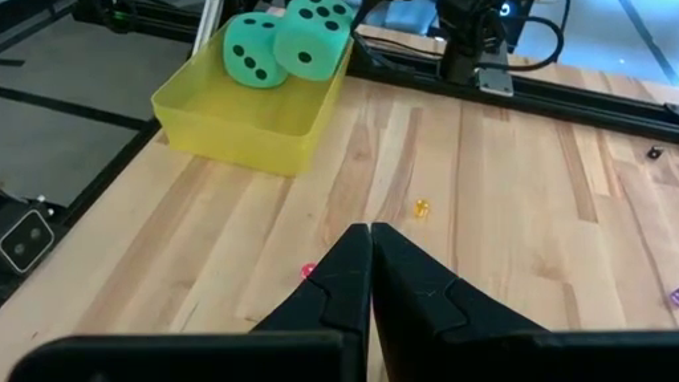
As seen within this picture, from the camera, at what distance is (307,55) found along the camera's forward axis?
52.9cm

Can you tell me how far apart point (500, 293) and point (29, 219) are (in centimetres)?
43.3

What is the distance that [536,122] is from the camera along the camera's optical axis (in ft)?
2.066

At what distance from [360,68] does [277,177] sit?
25.9 cm

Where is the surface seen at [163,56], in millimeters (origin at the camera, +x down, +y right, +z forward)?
(-746, -973, 2345)

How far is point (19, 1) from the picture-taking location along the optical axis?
7.746 feet

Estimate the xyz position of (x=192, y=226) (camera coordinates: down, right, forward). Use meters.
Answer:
(0.035, -0.149, 0.439)

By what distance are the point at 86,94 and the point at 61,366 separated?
237.4cm

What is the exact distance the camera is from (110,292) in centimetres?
37.9

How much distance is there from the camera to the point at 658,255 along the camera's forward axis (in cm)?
47.1

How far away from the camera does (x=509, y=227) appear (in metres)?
0.479

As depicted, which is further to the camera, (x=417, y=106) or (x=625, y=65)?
(x=625, y=65)

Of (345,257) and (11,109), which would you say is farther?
(11,109)

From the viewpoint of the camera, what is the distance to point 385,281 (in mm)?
87

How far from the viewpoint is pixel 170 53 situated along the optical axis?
2375 millimetres

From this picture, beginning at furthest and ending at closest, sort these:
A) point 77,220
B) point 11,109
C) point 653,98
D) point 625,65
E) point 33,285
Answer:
point 625,65 > point 11,109 > point 653,98 > point 77,220 > point 33,285

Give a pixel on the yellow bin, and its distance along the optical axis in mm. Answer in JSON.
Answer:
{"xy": [247, 137], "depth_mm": 467}
